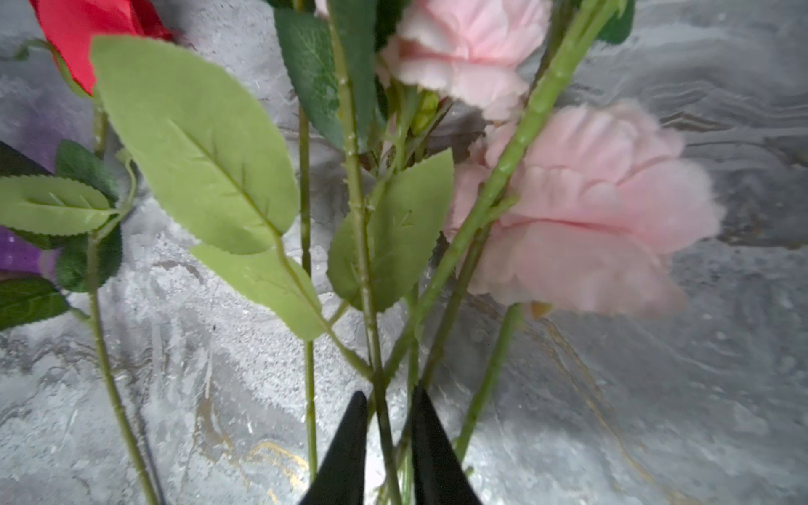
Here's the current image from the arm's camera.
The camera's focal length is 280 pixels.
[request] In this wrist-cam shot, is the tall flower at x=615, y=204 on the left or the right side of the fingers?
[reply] Right.
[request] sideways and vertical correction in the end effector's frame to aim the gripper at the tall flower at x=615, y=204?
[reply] Right 6.1cm / up 6.3cm.
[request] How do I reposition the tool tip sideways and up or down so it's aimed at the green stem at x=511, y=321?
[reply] Right 5.1cm / up 1.0cm.
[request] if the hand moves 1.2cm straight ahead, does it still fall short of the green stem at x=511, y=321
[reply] Yes.
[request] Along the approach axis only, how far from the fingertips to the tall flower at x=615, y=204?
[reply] 0.9cm.
